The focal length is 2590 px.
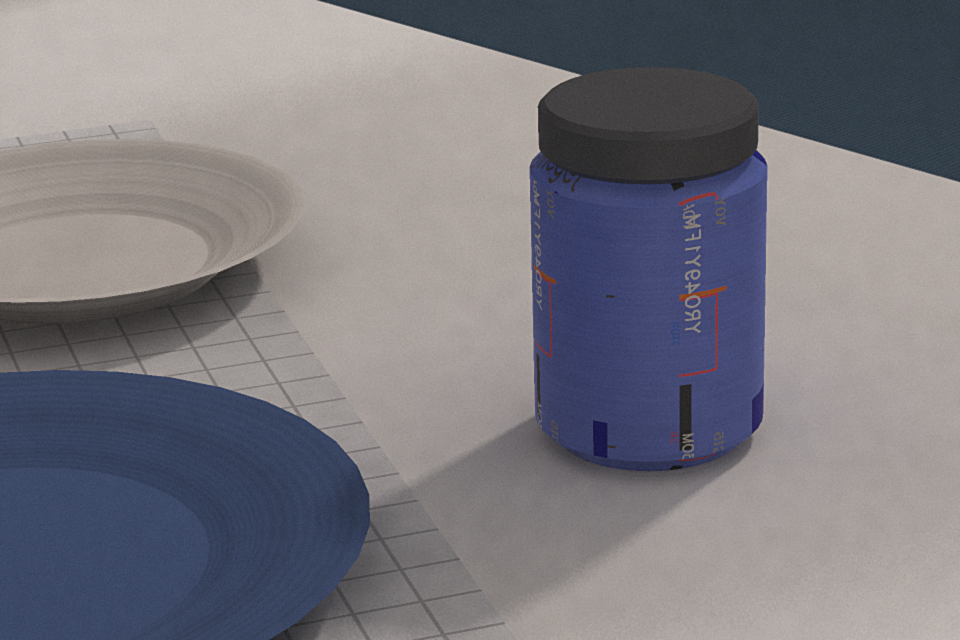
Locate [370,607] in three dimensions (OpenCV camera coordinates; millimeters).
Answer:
(-28, 74, 668)

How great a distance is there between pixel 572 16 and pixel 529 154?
110.33 inches

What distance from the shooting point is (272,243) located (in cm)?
85.2

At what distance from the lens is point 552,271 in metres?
0.723

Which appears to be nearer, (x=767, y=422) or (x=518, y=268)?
(x=767, y=422)

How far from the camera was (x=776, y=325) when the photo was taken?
32.73 inches

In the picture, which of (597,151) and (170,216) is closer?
(597,151)

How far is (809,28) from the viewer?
3.676m

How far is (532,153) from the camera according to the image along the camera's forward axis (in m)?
0.991

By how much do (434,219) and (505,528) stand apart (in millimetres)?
241

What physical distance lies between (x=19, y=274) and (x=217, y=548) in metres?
0.221

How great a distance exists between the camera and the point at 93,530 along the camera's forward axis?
0.703 metres

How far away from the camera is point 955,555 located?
0.686 meters

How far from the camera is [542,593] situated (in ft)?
2.210

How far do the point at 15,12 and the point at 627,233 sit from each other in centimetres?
56.2

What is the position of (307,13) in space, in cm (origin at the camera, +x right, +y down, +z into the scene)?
(-7.8, -13.9, 117.7)

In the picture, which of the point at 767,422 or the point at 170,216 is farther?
the point at 170,216

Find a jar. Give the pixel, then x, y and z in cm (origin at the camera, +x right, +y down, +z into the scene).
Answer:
(648, 267), at (4.6, -1.4, 70.7)
